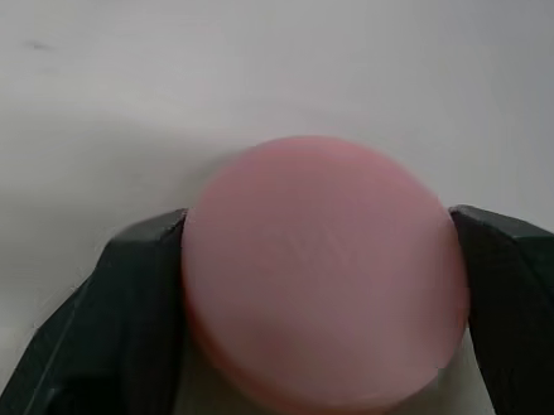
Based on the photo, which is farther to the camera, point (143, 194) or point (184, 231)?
point (143, 194)

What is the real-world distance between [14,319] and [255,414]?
47 mm

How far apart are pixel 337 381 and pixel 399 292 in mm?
17

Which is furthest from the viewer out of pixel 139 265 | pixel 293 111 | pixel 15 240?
pixel 293 111

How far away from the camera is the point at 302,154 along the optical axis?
91mm

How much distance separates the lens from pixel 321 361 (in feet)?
0.240

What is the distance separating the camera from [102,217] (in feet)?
0.340

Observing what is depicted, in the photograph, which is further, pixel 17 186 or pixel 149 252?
pixel 17 186

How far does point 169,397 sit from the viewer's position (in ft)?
0.253

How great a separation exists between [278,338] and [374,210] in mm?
28

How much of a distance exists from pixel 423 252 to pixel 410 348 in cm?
1.6

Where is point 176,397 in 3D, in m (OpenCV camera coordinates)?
(-0.017, 0.032, 0.085)

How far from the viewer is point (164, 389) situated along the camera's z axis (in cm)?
7.3

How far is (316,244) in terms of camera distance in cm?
8.1

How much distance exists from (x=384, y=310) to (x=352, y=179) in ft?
0.079

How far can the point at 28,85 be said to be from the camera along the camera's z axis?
0.391 feet

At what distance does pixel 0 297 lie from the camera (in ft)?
0.304

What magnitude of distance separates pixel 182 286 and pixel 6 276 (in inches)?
1.53

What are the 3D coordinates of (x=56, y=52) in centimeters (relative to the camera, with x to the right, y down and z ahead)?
(-5.7, -4.0, 12.6)

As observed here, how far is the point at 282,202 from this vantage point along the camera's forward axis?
0.280 feet

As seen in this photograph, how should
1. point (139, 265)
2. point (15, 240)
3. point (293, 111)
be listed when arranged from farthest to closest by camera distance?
1. point (293, 111)
2. point (15, 240)
3. point (139, 265)

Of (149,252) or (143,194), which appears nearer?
(149,252)

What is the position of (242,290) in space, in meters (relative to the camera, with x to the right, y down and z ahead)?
(-0.005, 0.013, 0.077)
